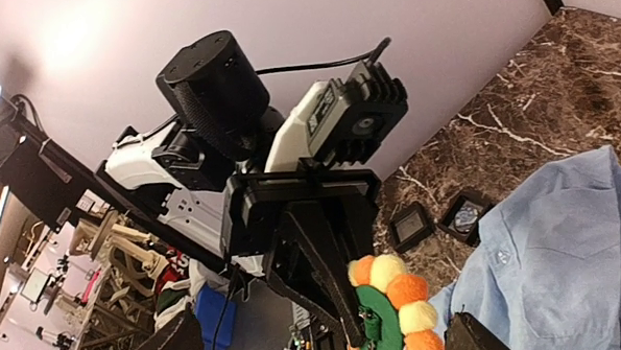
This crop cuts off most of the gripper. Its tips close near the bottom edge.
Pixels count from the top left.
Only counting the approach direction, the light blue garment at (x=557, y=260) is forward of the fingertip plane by 11.9cm.
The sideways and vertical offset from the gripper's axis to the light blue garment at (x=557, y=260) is 19.1cm to the right and 9.8cm down.
